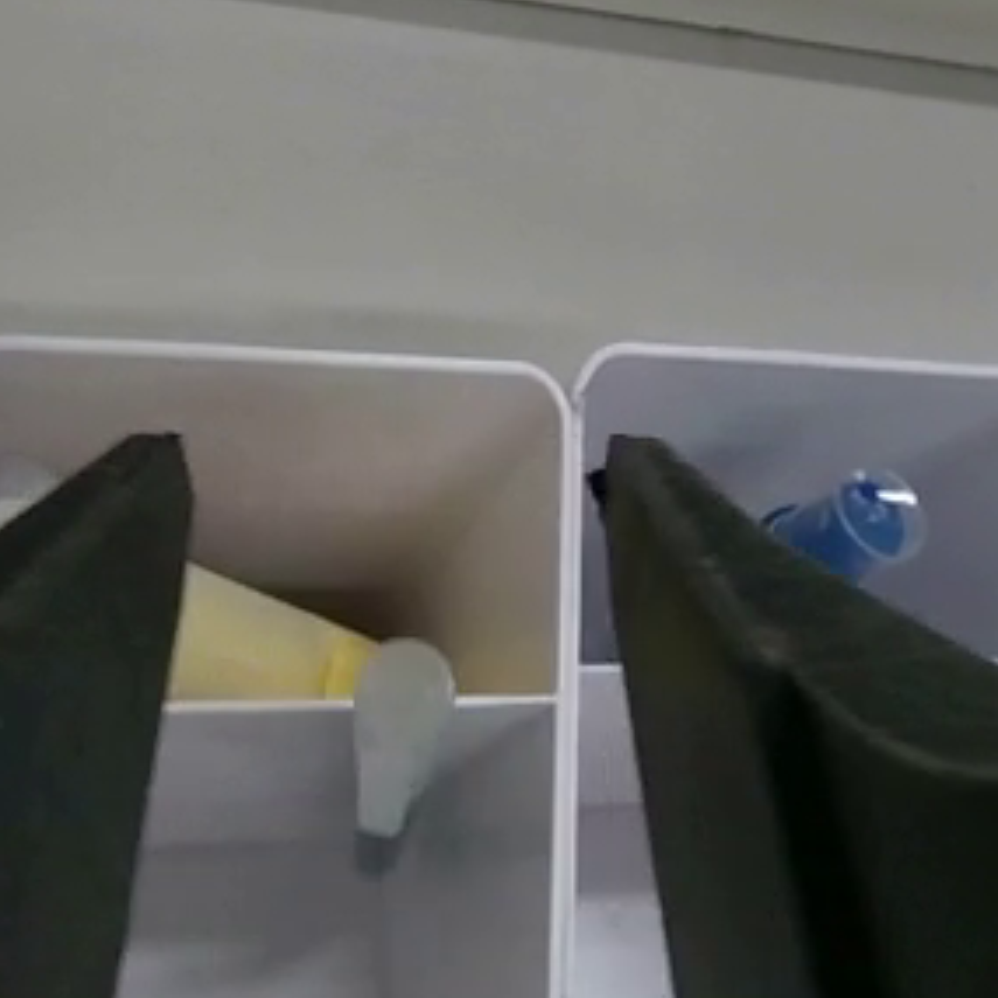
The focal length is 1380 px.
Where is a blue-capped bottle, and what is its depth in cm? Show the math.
Pixel: (863, 530)
Endpoints: (834, 494), (873, 577)
Span in pixels = sqrt((873 - 834)^2 + (577 - 494)^2) = 92 px
True span ≈ 1.5 cm
Distance = focal length * true span / span in pixels = 1380 * 1.5 / 92 = 22.5 cm
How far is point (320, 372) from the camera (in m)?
0.212
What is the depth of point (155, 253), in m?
0.370
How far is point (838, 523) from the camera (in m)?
0.228
